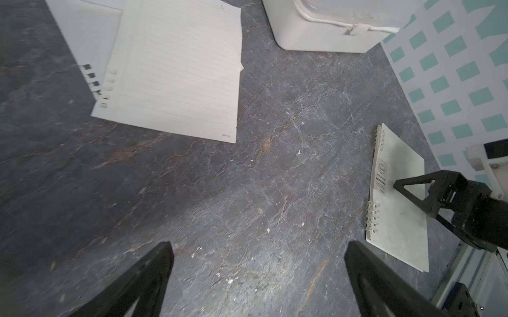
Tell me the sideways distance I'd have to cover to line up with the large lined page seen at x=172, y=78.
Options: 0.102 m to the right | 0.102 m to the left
0.102 m to the left
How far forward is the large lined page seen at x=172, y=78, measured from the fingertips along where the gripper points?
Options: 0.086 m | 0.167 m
0.167 m
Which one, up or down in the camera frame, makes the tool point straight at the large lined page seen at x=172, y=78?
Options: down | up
up
